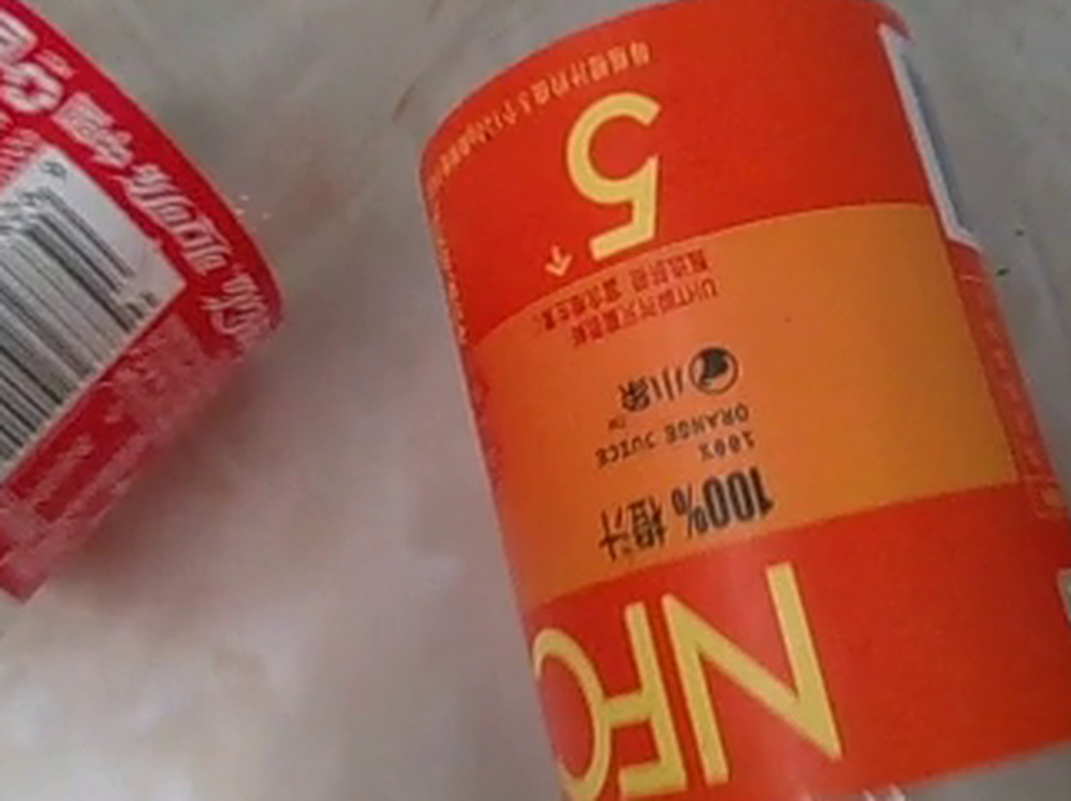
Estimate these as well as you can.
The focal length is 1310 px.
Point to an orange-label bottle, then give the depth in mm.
(769, 423), 113 millimetres
